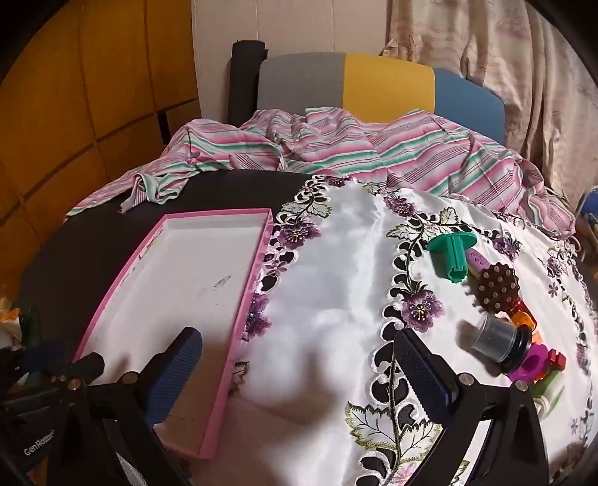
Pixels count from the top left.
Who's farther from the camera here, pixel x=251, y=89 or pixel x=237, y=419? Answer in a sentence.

Out of pixel x=251, y=89 and pixel x=237, y=419, the one further from the camera is pixel x=251, y=89.

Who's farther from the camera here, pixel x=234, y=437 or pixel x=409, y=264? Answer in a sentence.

Out of pixel x=234, y=437 and pixel x=409, y=264, the one further from the camera is pixel x=409, y=264.

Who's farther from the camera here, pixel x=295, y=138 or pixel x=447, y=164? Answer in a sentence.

Out of pixel x=295, y=138 and pixel x=447, y=164, the one further from the camera is pixel x=295, y=138.

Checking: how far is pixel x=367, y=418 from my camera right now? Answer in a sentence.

The photo places pixel x=367, y=418 at a depth of 15.7 centimetres.

